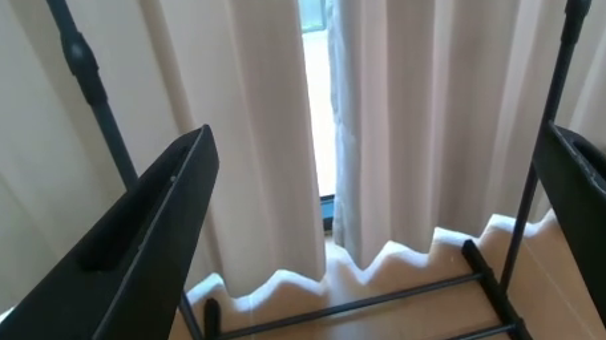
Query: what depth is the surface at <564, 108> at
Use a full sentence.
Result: Looking through the camera, the surface at <564, 108> is about 102.1 centimetres away.
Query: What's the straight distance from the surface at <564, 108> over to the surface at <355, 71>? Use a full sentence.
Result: The surface at <564, 108> and the surface at <355, 71> sit about 57.6 centimetres from each other.
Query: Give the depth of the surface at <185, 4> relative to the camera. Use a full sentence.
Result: In camera coordinates, the surface at <185, 4> has a depth of 76.4 centimetres.
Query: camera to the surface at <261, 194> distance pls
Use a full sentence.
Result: From where the picture was taken, the surface at <261, 194> is about 108.2 centimetres away.
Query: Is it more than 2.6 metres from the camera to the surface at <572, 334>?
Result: nope
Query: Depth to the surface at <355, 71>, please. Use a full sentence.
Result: Relative to the camera, the surface at <355, 71> sits at a depth of 85.0 centimetres.
